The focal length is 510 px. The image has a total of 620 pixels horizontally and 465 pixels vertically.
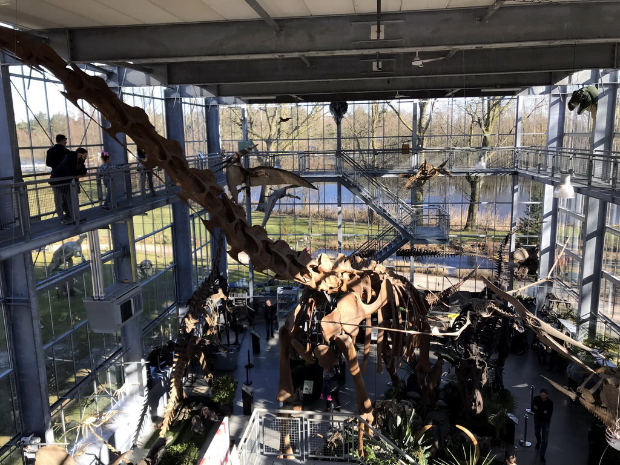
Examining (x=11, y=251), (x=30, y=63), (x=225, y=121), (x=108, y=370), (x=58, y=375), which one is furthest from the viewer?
(x=225, y=121)

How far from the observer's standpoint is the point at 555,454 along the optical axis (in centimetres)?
1034

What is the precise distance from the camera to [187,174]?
20.4 feet

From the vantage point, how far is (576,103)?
12.6m

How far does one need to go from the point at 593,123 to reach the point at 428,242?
19.5ft

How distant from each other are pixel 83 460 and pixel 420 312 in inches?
280

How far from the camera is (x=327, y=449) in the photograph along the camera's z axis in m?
9.47

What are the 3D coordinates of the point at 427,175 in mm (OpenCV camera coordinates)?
(3637, -1748, 15719)

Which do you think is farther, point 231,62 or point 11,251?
point 231,62

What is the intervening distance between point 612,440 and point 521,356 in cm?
1063

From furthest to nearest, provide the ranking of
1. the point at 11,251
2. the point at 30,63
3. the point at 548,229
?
the point at 548,229 > the point at 11,251 > the point at 30,63

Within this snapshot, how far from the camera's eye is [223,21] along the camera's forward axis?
834cm

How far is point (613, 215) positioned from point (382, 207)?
7029 millimetres

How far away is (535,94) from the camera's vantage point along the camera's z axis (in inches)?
690

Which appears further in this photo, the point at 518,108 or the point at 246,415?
the point at 518,108

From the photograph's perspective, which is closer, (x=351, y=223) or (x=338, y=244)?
(x=338, y=244)

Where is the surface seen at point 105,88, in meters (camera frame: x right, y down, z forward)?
(-2.19, -1.55, 5.45)

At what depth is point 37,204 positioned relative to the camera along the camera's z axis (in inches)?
369

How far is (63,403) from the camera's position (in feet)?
33.7

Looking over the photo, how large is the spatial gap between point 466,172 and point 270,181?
13.4 meters

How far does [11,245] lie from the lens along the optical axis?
7348 millimetres

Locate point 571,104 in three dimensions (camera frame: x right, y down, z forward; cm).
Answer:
(656, -321, 1276)

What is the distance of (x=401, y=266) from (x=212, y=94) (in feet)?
37.4
